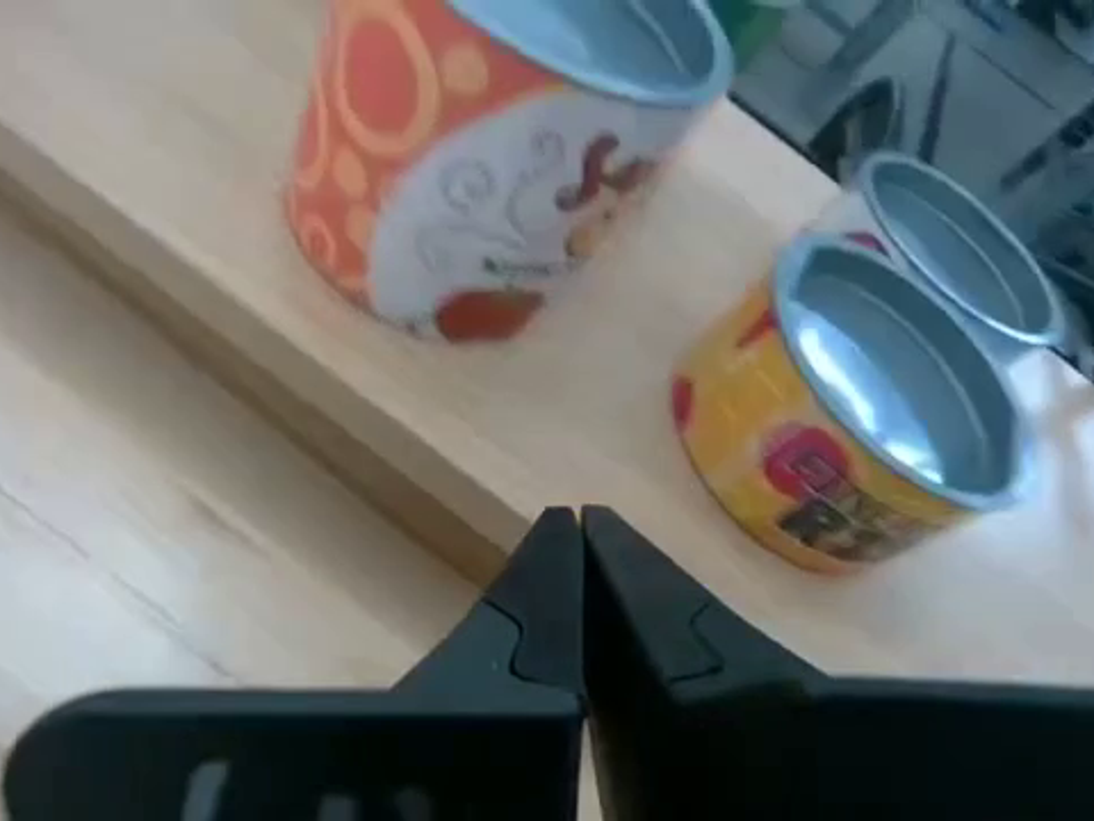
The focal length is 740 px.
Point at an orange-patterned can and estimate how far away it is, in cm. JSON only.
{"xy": [470, 137], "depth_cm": 10.4}
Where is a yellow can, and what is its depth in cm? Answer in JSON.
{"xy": [855, 434], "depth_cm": 12.8}
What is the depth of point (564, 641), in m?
0.07
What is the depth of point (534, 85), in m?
0.10
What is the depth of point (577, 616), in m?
0.07
